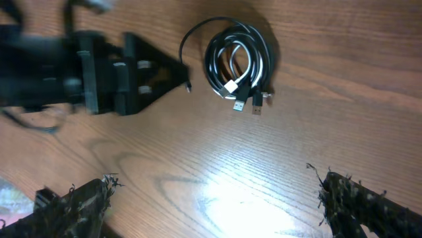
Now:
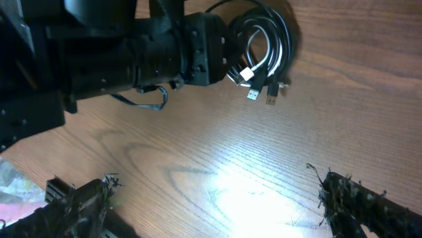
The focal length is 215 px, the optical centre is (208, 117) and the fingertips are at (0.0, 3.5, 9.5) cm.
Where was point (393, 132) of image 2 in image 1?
[372, 142]
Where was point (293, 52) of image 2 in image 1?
[273, 64]
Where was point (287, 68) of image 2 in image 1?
[270, 79]
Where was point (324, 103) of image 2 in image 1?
[307, 114]
